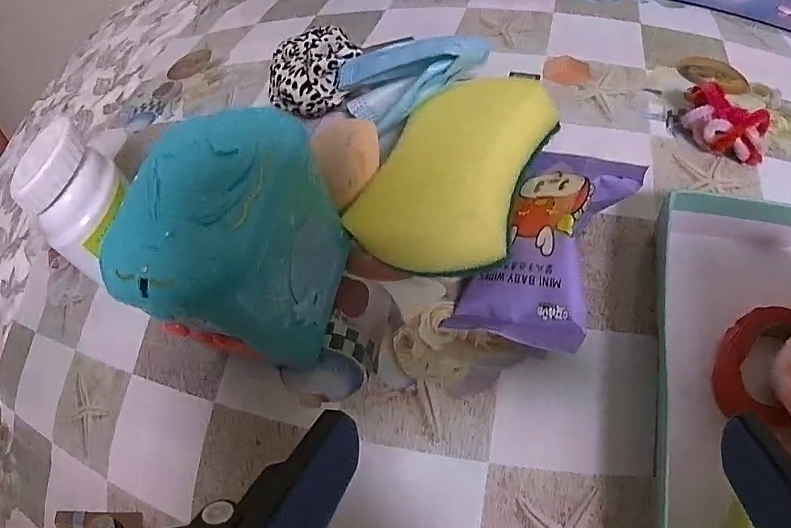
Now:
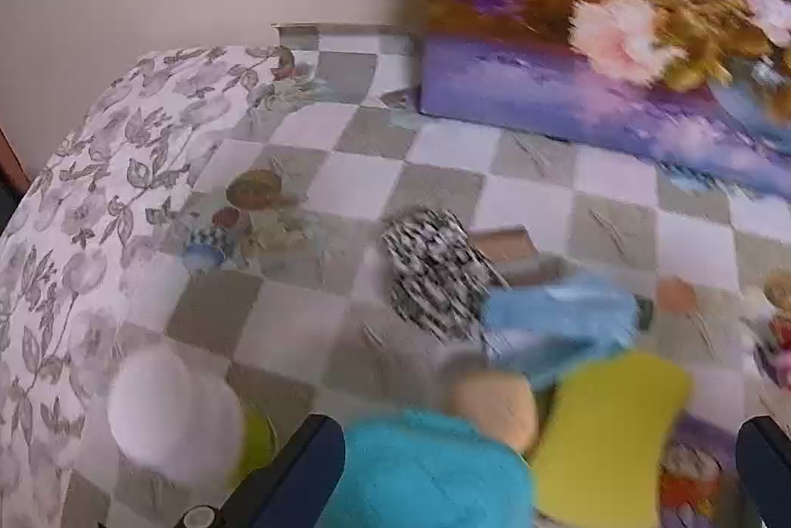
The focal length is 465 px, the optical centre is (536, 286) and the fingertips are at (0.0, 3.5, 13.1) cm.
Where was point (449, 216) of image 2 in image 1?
[335, 29]
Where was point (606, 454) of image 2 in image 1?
[440, 168]
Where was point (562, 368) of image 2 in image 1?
[411, 107]
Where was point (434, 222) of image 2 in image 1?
[319, 33]
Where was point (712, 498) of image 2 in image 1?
[576, 214]
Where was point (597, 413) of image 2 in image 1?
[436, 131]
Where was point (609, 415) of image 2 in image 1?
[449, 130]
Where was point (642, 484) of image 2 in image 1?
[481, 196]
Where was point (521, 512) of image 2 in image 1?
[291, 185]
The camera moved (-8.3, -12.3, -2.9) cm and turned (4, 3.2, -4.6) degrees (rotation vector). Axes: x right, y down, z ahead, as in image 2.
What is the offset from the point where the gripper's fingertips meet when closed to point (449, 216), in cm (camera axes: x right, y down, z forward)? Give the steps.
Match in image 1: (335, 29)
Lens distortion: too large to triangulate
Depth ≈ 29.3 cm
Right of the camera = (x - centre x) × depth / focal length = (449 - 536) × 29.3 / 465 = -5.5 cm
Down from the camera = (y - centre y) × depth / focal length = (216 - 286) × 29.3 / 465 = -4.4 cm
Offset = (right, down, depth) - fingertips = (-5.5, -4.4, 29.3) - (0.0, 3.5, 13.1) = (-5.5, -7.9, 16.2) cm
Between the fingers? no
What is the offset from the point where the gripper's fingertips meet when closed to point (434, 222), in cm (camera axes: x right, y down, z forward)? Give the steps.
Match in image 1: (319, 33)
Lens distortion: too large to triangulate
Depth ≈ 28.5 cm
Right of the camera ≈ -6.4 cm
Down from the camera ≈ -4.0 cm
Offset = (right, down, depth) - fingertips = (-6.4, -4.0, 28.5) - (0.0, 3.5, 13.1) = (-6.4, -7.5, 15.4) cm
Between the fingers? no
